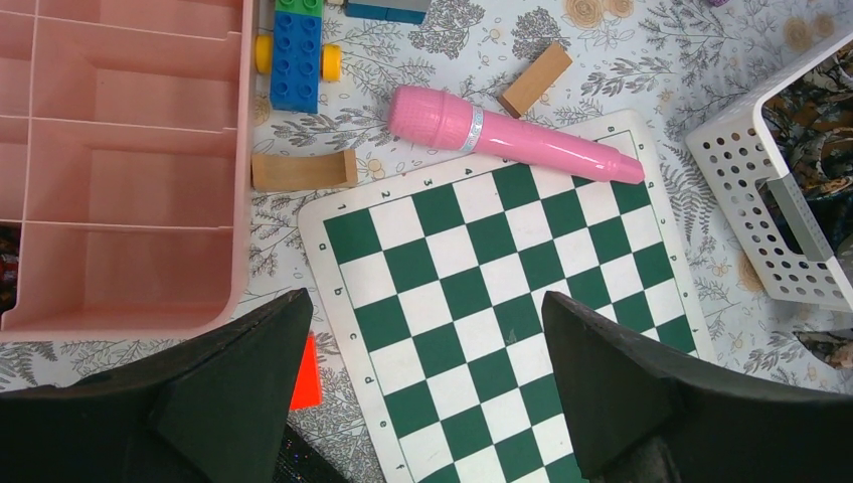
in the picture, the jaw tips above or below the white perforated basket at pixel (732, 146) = below
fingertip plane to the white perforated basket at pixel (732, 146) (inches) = 9
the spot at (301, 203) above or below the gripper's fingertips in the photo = above
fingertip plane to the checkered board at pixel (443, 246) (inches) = 6
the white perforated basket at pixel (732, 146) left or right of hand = right
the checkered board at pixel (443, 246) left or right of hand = right
